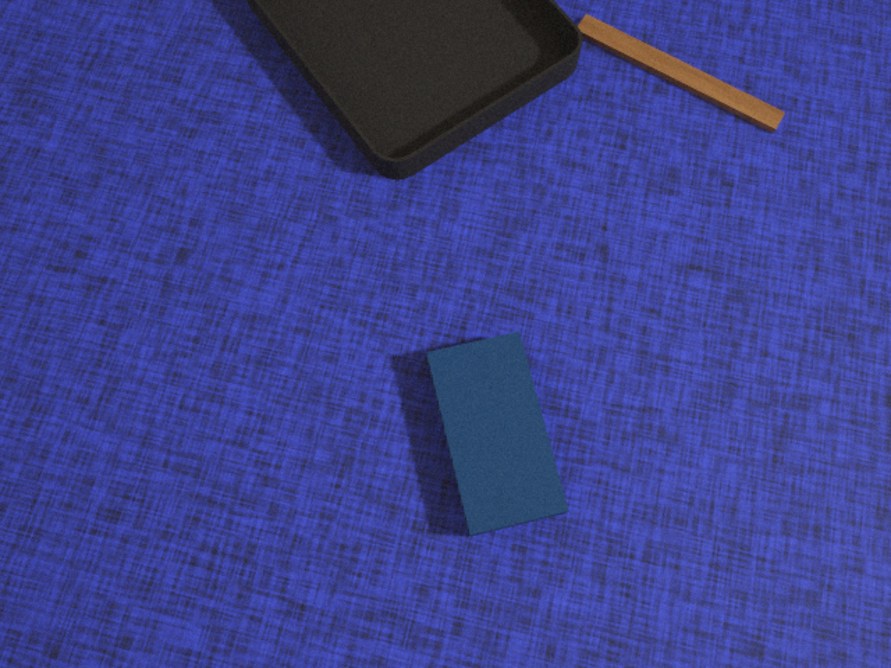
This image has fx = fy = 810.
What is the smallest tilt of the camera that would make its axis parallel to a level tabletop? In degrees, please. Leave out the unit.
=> 72
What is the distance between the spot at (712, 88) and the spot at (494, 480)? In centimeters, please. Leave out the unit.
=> 18.9
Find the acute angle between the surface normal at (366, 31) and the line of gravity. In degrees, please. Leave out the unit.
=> 0
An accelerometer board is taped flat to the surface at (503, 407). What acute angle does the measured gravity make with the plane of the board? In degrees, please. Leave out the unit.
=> 90
